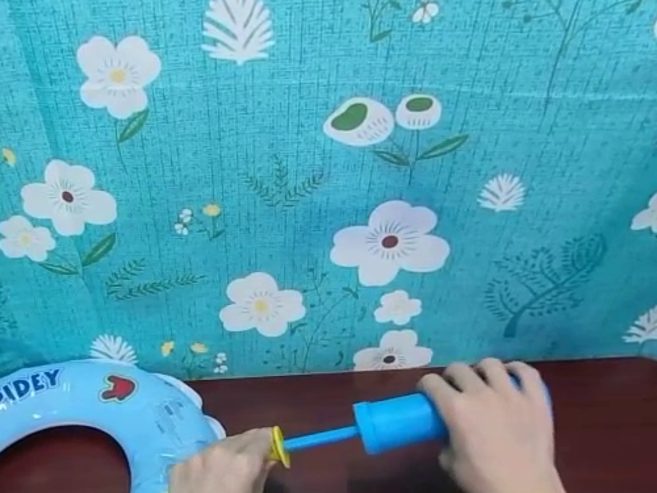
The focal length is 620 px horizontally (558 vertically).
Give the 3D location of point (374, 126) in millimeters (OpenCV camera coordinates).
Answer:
(38, -116, 588)

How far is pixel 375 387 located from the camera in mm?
791

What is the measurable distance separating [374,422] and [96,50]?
0.416 meters

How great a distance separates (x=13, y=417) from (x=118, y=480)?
141mm

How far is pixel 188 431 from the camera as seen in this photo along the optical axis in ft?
1.960

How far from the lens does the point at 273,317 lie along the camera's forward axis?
708 millimetres

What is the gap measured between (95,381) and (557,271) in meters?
0.505

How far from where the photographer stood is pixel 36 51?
1.635 ft

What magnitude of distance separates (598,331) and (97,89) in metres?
0.621

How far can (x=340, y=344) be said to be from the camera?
749 millimetres

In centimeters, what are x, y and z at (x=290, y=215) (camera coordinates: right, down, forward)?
(-3.8, -3.4, 62.8)

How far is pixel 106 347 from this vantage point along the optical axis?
0.704 meters

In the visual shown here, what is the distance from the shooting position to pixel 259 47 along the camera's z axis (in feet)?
1.741

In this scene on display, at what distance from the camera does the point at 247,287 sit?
2.220 feet

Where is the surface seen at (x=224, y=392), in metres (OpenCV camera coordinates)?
(-0.129, 0.204, 0.763)

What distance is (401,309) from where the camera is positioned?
0.727 m
